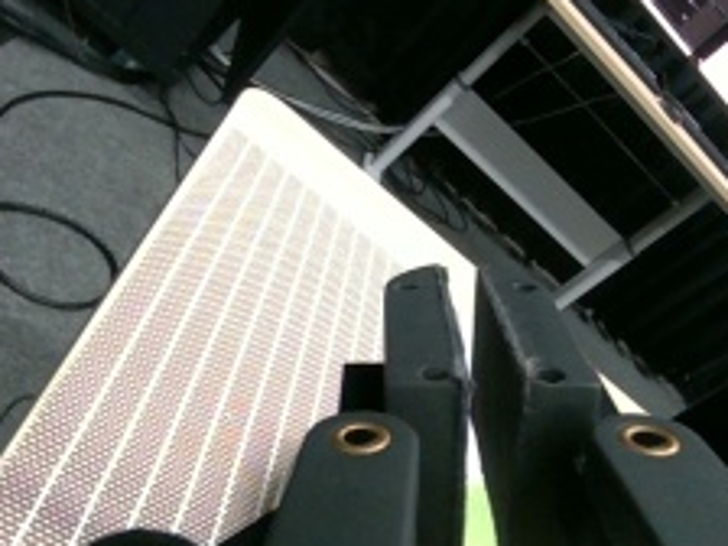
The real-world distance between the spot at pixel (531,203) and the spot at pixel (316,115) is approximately 2 feet.
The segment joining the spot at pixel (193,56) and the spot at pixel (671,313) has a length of 6 feet.
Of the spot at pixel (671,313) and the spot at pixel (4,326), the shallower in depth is the spot at pixel (4,326).
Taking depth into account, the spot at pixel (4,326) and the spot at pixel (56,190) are 1 foot apart.
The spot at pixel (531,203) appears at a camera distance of 7 feet.
